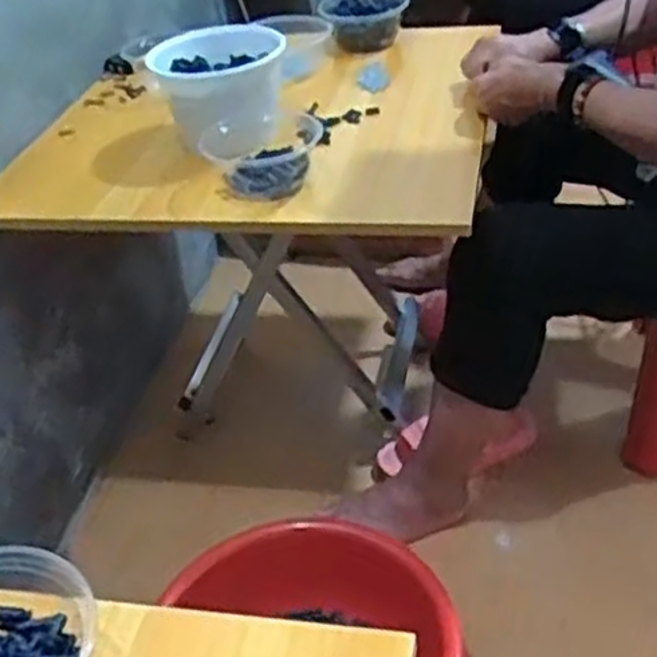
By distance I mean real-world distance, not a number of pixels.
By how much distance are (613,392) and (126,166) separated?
84.9cm

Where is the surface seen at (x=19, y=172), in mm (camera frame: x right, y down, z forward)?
(-389, -197, 1124)

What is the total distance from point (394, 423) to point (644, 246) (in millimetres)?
473

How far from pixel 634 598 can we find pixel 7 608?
0.85m

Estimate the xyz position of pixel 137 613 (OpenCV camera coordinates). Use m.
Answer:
(-0.118, 0.176, 0.563)

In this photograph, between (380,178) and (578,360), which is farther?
(578,360)

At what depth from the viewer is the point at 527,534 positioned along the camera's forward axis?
1219 mm

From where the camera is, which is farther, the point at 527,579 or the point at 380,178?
the point at 527,579

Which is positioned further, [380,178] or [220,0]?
[220,0]

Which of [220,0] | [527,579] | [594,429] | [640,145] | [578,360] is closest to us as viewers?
[640,145]

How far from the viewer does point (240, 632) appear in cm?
54.5

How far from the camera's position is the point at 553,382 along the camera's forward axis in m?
1.48

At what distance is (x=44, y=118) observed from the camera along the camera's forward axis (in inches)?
52.52

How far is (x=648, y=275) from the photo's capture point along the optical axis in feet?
3.37

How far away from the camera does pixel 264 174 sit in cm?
98.4

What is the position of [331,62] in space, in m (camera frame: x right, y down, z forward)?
(0.005, -0.367, 1.223)

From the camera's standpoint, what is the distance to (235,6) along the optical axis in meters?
1.77

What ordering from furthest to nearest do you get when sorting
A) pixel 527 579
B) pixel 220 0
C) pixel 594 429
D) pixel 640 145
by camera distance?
pixel 220 0 > pixel 594 429 > pixel 527 579 > pixel 640 145

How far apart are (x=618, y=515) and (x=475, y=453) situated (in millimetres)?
209

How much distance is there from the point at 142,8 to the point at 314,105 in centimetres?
40.8

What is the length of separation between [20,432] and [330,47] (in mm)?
680

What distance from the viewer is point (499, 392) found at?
1.09 metres

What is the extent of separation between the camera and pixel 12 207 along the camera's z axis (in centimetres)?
110.5
